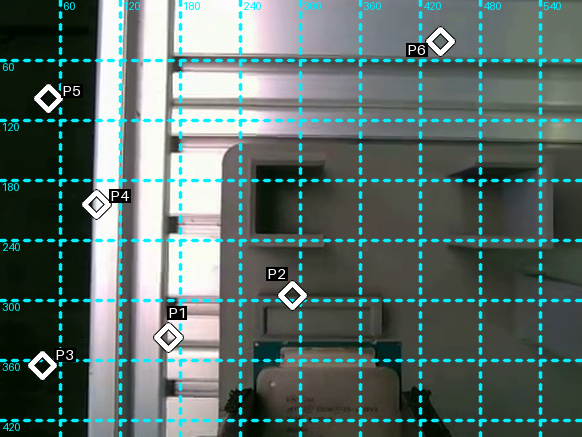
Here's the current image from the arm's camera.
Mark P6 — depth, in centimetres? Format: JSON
{"answer_cm": 25.5}
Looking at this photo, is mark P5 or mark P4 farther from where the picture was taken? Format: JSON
{"answer": "mark P5"}
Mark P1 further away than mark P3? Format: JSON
{"answer": false}
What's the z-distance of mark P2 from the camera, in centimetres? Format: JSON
{"answer_cm": 24.8}
